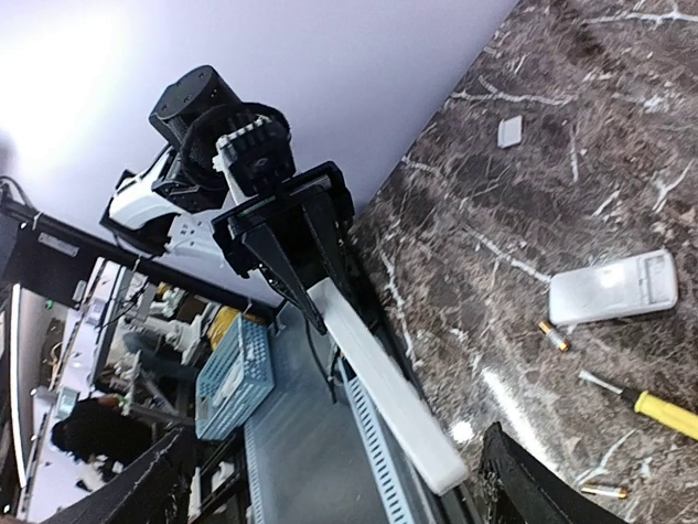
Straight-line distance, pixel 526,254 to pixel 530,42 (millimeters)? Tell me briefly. Roughly 391 mm.
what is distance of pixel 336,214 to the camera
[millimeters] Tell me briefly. About 277 mm.
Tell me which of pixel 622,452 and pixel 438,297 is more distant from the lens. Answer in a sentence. Pixel 438,297 is more distant.
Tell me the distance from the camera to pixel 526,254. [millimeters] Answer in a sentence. Pixel 526,254 sits about 415 mm away.
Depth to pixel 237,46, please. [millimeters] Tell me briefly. Depth: 567 mm.
